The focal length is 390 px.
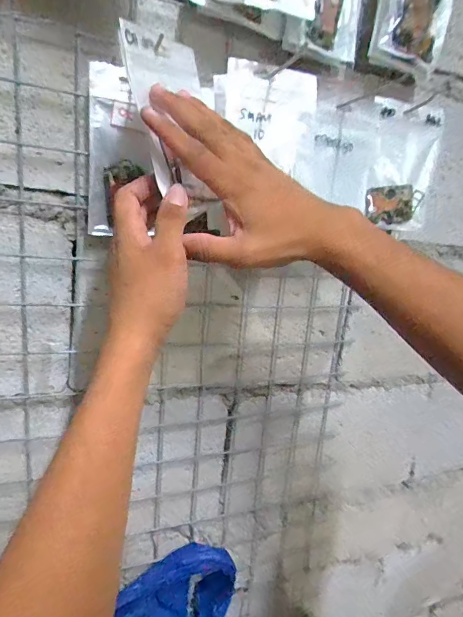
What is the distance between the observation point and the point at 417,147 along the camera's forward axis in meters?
0.505

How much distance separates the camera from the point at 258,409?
604 mm

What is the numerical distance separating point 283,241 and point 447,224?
0.447 meters

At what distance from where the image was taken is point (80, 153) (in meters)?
0.420

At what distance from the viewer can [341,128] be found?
18.16 inches

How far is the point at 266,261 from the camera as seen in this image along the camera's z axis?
0.324m

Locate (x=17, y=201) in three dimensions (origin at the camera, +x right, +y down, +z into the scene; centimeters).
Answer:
(-22.6, -11.2, 41.3)

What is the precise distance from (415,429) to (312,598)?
14.59 inches

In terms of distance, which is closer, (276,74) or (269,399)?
(276,74)

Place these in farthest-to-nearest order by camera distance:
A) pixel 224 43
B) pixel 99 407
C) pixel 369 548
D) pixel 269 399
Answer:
pixel 369 548 → pixel 269 399 → pixel 224 43 → pixel 99 407

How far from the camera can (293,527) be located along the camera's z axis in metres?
0.677

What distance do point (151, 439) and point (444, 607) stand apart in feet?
2.955

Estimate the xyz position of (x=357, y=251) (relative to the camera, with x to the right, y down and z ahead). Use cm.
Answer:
(10.1, -4.5, 31.8)

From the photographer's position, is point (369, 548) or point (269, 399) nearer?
point (269, 399)

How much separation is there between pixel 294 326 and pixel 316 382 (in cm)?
10.9

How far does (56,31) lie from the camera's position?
38.5 cm

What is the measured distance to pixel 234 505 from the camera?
0.626 meters

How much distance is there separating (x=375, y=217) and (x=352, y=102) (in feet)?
0.468

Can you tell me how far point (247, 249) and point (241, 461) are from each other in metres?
0.411

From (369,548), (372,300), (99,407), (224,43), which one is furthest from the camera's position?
(369,548)

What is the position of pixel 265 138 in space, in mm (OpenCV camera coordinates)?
(34, -174, 407)

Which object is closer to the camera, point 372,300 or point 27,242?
point 372,300

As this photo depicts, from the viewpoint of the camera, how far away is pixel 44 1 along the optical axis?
0.372m
